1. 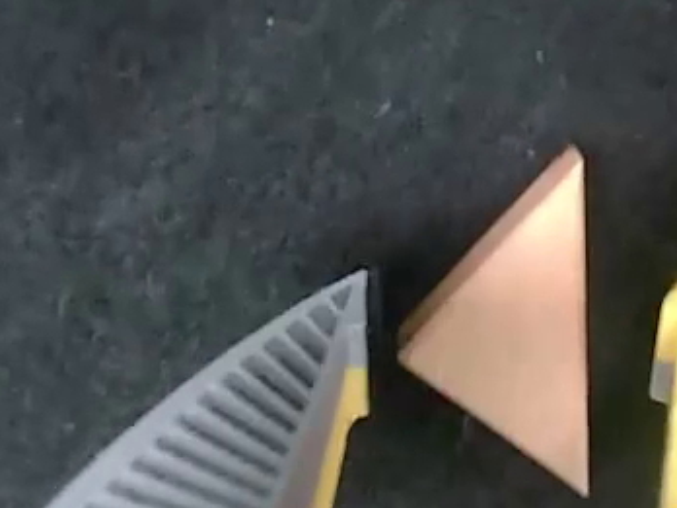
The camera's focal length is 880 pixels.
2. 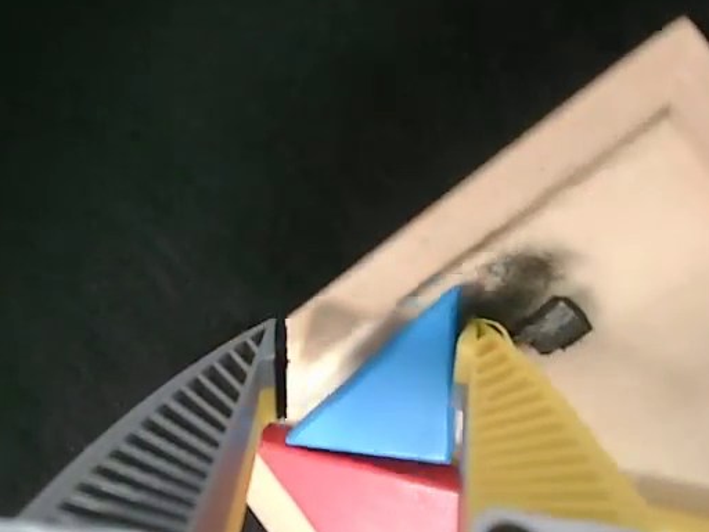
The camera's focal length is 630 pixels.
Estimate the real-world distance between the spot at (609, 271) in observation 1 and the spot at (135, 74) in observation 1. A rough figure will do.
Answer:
The straight-line distance between the spot at (609, 271) in observation 1 and the spot at (135, 74) in observation 1 is 7 centimeters.
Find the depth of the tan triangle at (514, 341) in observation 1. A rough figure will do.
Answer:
Measured from the camera, the tan triangle at (514, 341) in observation 1 is 12 centimeters away.
